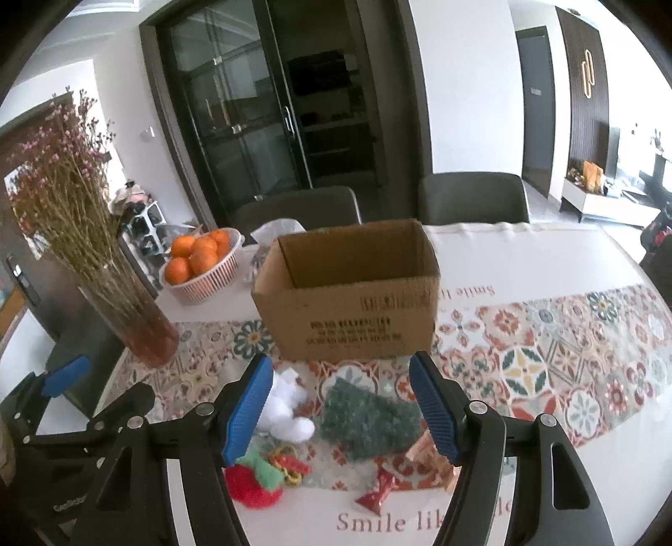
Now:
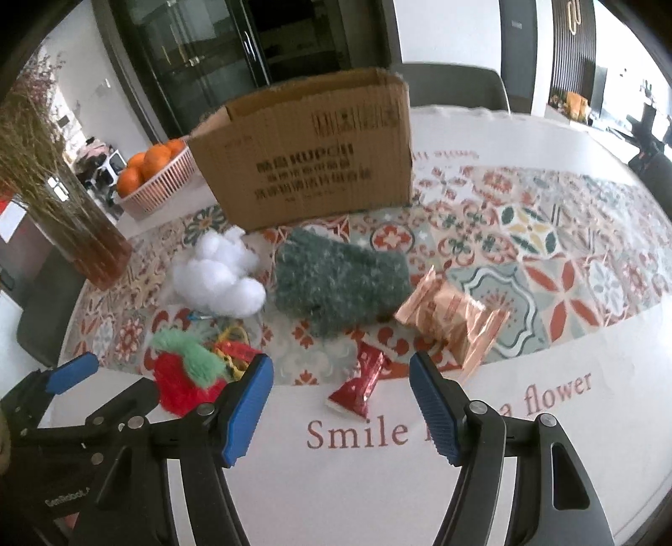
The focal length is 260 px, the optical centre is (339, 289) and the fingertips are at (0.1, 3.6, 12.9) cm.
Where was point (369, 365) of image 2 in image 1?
[385, 484]
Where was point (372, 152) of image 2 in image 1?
[405, 323]
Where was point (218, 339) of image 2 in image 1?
[273, 451]
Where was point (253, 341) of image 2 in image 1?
[301, 455]
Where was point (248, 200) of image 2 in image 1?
[299, 342]
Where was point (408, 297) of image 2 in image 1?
[417, 441]
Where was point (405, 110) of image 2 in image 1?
[435, 295]
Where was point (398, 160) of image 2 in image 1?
[424, 327]
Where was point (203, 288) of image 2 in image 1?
[266, 418]
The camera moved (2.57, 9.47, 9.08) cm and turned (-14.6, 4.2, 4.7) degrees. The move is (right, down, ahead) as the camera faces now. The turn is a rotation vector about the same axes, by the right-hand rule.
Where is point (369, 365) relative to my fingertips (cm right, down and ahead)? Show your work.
Match in image 1: (385, 484)
Lens distortion: too large to triangulate
Depth by eye ≈ 19.4 cm
Right of the camera ≈ 2.3 cm
Down from the camera ≈ 5.9 cm
From the fingertips = (right, down, depth) − fingertips = (2.3, 5.9, 19.4) − (0.1, 3.6, 12.9) = (2.2, 2.3, 6.5) cm
Between the fingers? no
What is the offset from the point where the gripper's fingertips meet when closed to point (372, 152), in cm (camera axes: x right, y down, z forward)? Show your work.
Match in image 1: (405, 323)
Lens distortion: too large to triangulate
Depth by eye ≈ 23.8 cm
Right of the camera ≈ 3.4 cm
Down from the camera ≈ -14.0 cm
From the fingertips = (right, down, depth) − fingertips = (3.4, -14.0, 23.8) − (0.1, 3.6, 12.9) = (3.3, -17.6, 10.9) cm
Between the fingers? no
